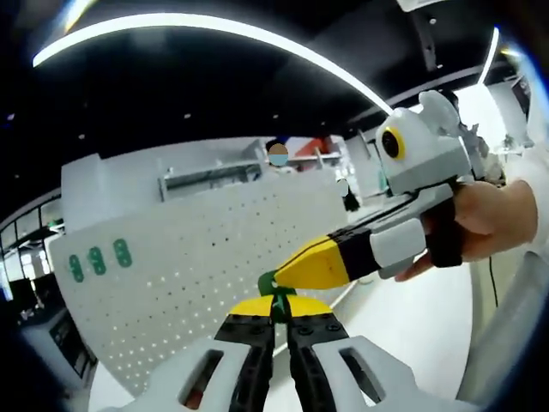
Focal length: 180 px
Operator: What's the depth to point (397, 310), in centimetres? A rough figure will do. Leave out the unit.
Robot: 30
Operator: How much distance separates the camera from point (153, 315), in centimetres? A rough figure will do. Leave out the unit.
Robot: 20
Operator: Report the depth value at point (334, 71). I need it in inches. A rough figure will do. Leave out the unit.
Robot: 74
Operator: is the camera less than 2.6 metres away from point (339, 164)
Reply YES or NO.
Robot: NO
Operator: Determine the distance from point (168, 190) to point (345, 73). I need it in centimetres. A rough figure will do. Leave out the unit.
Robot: 307
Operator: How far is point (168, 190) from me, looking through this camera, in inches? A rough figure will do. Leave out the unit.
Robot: 89
